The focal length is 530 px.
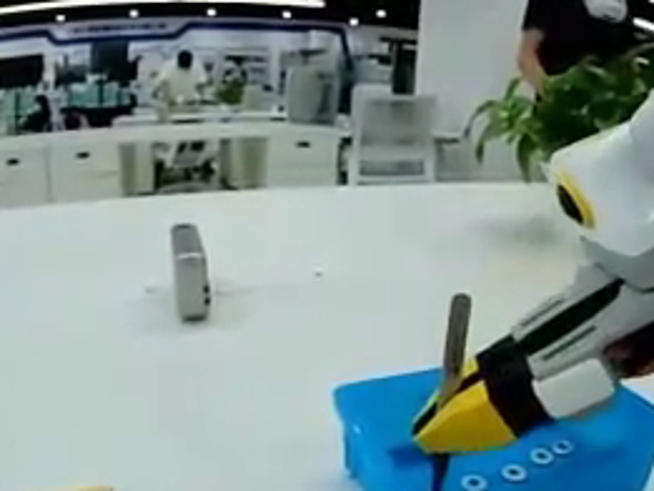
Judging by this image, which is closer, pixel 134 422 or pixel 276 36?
pixel 134 422

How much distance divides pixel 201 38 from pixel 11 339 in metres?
5.156

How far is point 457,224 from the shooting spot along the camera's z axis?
2.898ft

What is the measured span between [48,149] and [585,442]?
8.761 feet

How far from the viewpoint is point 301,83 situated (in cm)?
349.6

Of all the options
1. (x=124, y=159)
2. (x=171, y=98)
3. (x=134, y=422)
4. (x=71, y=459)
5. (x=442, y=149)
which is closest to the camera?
(x=71, y=459)

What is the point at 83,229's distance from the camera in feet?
2.747

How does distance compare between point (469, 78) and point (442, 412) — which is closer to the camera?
point (442, 412)

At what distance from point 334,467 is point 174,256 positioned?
0.271 m

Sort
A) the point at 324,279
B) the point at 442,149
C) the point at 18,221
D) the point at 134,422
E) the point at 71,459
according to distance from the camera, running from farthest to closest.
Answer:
the point at 442,149 → the point at 18,221 → the point at 324,279 → the point at 134,422 → the point at 71,459

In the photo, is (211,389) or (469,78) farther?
(469,78)

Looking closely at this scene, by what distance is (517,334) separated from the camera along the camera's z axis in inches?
9.85

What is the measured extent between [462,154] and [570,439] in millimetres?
2969

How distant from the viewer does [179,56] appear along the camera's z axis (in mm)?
5024

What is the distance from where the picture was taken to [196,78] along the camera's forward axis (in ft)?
16.619

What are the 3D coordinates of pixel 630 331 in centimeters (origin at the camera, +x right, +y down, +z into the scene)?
(12.1, 3.6, 18.6)

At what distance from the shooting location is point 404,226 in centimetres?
86.3

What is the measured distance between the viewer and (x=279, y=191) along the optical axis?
1130 mm

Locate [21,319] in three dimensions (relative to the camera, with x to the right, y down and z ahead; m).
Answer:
(-0.326, 0.075, 0.487)

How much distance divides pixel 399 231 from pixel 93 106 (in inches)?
202.30

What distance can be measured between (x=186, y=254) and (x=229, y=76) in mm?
5000

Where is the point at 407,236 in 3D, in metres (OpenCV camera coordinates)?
(0.124, -0.013, 0.811)

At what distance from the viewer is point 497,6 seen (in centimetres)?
288.2
